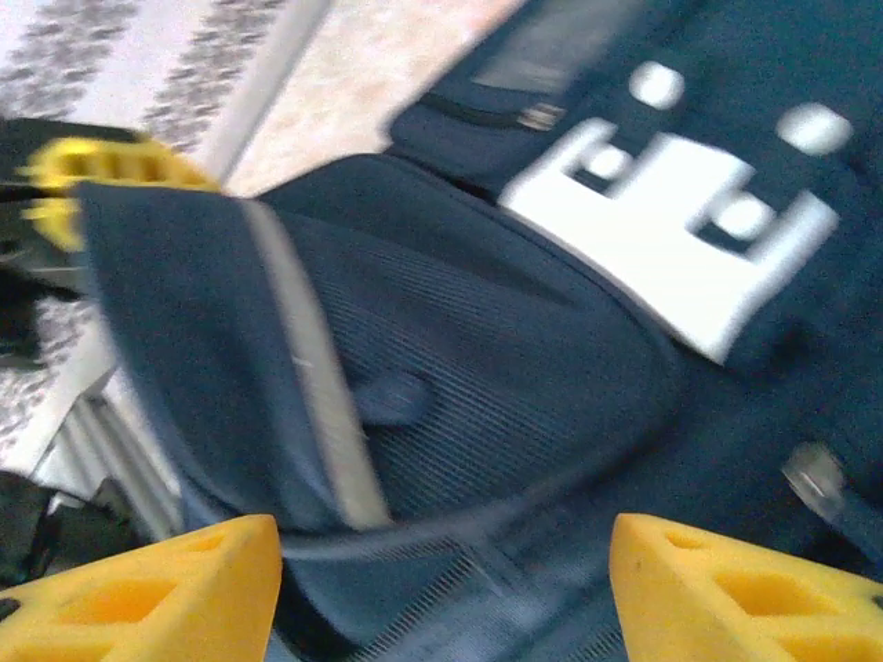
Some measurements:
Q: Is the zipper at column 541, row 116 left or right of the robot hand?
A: Hmm, right.
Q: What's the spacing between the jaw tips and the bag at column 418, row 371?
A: Around 0.06 metres to the bag at column 418, row 371.
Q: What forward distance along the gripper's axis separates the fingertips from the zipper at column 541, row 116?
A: Approximately 0.20 metres.
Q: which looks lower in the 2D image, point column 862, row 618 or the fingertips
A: Point column 862, row 618 is lower in the 2D image.
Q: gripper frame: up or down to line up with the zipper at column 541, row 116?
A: Move up.
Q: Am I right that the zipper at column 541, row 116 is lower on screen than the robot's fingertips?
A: No.
